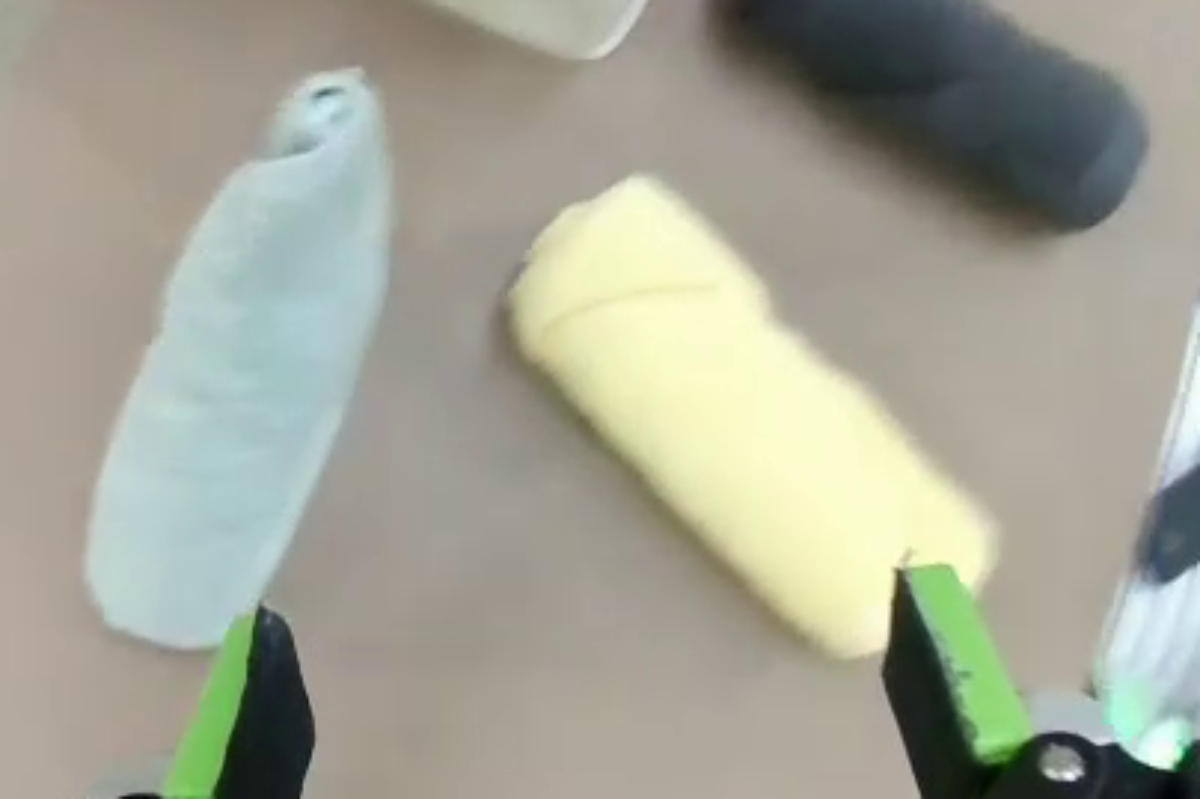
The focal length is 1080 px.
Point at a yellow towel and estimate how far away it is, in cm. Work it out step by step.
Pixel: (640, 313)
Endpoints: (664, 500), (815, 354)
Apparent size = √((815 − 664)² + (500 − 354)²) = 210 px
Physical size ≈ 8.3 cm
Distance = focal length × physical size ÷ apparent size = 1080 × 8.3 ÷ 210 = 42.7 cm
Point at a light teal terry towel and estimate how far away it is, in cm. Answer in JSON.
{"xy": [277, 289], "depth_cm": 28.8}
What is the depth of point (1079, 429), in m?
0.478
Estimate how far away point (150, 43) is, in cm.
46.6
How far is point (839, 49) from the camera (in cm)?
43.8
